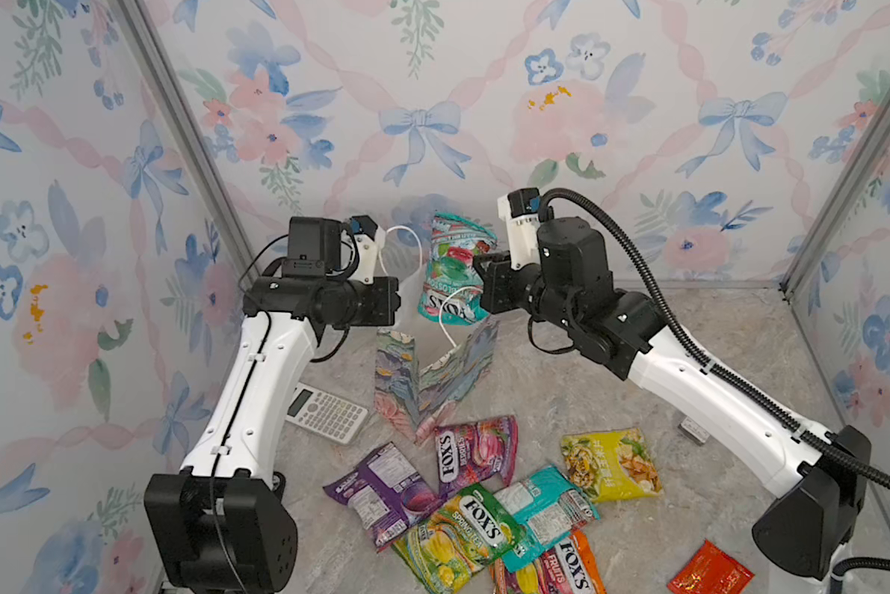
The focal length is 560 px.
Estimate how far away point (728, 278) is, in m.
1.27
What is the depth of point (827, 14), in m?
0.85
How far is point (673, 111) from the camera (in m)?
0.97
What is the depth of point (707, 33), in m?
0.87
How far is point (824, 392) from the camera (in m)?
1.11
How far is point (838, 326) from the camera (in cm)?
111.2
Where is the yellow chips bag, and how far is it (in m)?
(614, 464), 0.941 m
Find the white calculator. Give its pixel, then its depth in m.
(316, 411), 1.008 m
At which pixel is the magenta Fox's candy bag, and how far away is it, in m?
(479, 451), 0.927 m
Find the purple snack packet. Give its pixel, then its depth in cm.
(386, 492), 89.1 cm
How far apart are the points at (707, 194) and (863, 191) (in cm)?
27.4
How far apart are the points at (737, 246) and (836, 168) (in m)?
0.23
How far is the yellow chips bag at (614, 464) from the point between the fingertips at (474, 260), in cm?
43.1
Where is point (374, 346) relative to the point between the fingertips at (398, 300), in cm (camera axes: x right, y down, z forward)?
-3.4, 6.9, -1.7
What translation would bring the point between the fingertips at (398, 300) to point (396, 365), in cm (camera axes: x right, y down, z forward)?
-0.7, 9.9, 1.8
